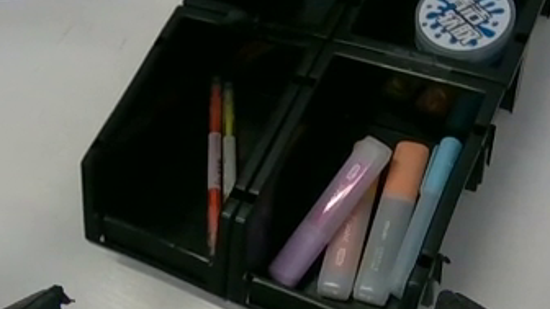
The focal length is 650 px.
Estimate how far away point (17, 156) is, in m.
0.548
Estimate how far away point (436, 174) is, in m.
0.435
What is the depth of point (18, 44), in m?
0.601
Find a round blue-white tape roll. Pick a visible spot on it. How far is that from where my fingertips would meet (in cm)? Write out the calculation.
Where the fingertips would meet: pixel (247, 306), depth ≈ 14.9 cm
Round blue-white tape roll: pixel (467, 15), depth ≈ 41.9 cm
Ahead = object depth − fingertip depth = 41.9 − 14.9 = 27.0 cm
Right of the fingertips ≈ 13.3 cm
Down from the fingertips ≈ -15.6 cm
Distance = √(ahead² + right² + down²) = √(27.0² + 13.3² + (-15.6)²) = 33.9 cm
